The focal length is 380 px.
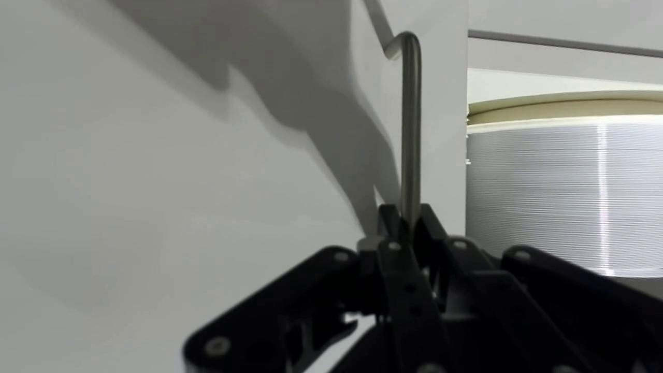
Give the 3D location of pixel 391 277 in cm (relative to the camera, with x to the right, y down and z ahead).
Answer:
(1.5, 2.4, 10.2)

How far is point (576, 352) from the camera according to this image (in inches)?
2.94

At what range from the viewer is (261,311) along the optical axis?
0.312 ft

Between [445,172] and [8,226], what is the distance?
7.83 inches

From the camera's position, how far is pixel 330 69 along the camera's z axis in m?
0.181

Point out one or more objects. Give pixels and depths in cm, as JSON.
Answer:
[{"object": "light-grey door", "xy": [170, 181], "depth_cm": 16.9}]

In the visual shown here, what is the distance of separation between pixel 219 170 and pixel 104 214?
52 mm

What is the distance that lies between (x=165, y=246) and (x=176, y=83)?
73mm

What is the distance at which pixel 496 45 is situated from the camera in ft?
0.800

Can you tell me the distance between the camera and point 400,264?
11.6cm

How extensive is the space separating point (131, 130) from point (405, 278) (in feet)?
0.440

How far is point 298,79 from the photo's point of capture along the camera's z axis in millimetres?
178

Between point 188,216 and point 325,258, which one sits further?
point 188,216

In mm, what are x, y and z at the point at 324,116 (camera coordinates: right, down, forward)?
(-5, -35, 182)

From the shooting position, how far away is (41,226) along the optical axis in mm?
161

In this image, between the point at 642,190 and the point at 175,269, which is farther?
the point at 642,190

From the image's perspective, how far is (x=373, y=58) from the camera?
7.30 inches

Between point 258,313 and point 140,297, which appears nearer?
point 258,313
